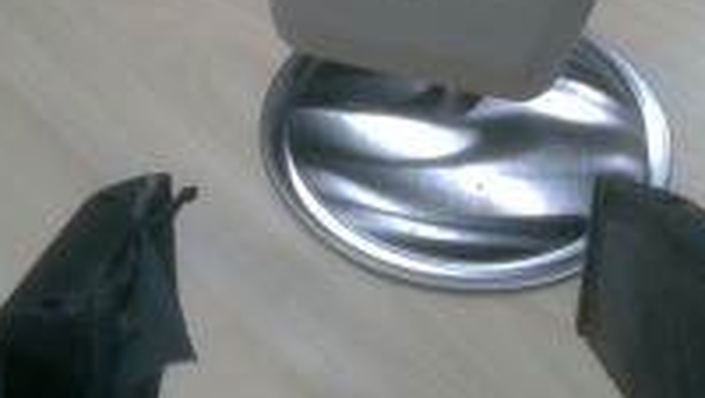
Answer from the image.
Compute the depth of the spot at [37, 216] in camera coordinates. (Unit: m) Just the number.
0.262
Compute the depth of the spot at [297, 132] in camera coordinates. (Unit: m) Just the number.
0.279
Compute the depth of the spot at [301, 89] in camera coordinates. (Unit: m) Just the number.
0.291
